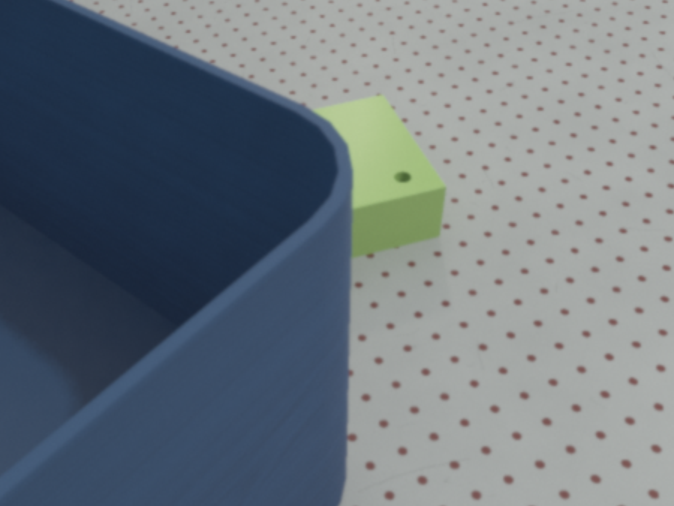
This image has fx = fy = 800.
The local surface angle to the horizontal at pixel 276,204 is 90 degrees.
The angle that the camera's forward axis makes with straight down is 46 degrees.
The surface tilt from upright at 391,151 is 90 degrees.
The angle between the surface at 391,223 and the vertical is 0 degrees.
